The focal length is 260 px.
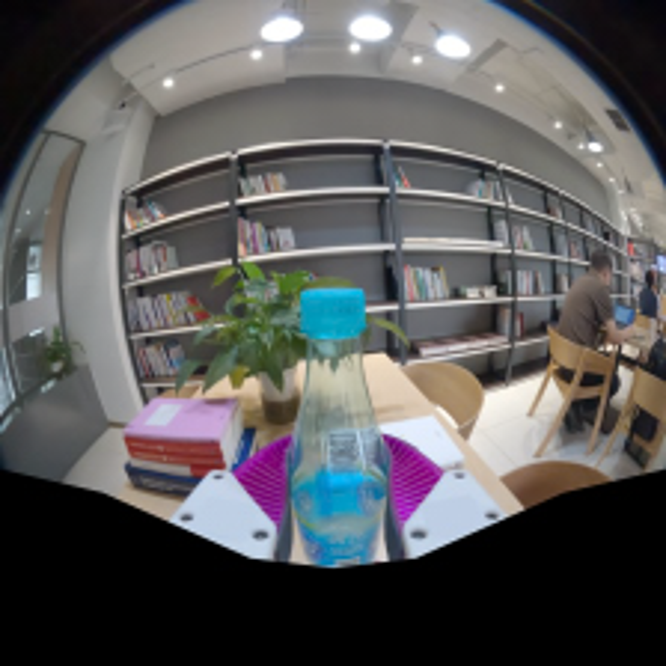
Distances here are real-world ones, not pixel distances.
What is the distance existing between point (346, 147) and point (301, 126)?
1.724 ft

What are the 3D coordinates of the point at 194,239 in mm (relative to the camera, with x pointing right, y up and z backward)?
(-1115, 743, -1769)

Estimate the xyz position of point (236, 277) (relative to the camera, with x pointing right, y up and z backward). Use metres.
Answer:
(-0.748, 0.415, -1.866)

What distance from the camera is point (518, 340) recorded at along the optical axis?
1.881 meters

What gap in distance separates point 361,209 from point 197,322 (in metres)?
1.504

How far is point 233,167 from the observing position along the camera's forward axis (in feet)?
4.714

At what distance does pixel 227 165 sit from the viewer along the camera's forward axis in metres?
1.560

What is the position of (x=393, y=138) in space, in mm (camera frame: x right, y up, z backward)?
(517, 1679, -1734)

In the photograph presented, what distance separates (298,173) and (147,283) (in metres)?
1.573

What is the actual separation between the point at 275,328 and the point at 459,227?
208.0cm

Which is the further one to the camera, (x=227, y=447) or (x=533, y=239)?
(x=533, y=239)

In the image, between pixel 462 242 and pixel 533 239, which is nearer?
pixel 462 242

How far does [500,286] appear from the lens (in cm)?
194.1

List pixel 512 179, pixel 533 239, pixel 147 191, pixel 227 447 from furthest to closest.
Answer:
pixel 533 239
pixel 512 179
pixel 147 191
pixel 227 447

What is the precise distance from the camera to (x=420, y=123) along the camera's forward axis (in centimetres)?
170.1

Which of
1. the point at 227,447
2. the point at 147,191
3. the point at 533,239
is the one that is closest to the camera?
the point at 227,447

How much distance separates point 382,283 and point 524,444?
5.258ft

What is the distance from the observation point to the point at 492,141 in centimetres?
175.9

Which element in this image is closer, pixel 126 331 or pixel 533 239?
pixel 126 331

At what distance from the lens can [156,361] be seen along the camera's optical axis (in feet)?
5.888

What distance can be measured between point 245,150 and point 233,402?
176.7 cm

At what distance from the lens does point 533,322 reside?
218.3 cm

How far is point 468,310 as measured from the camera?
2.090 meters
